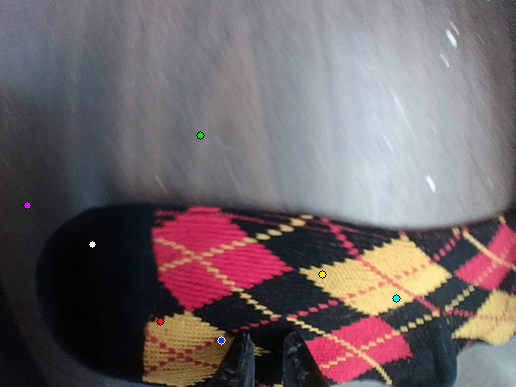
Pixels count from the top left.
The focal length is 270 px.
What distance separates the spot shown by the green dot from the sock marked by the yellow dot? 5.8 cm
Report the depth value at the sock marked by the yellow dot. 8.5 cm
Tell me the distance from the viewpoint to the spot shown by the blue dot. 8.4 cm
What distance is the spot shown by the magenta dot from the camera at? 7.6 cm
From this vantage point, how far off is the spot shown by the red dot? 8.2 cm
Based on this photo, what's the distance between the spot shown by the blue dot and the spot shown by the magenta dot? 8.8 cm
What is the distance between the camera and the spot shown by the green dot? 7.8 cm
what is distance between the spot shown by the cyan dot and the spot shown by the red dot 8.6 cm
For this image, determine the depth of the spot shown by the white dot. 7.9 cm
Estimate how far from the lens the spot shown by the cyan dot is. 9.1 cm
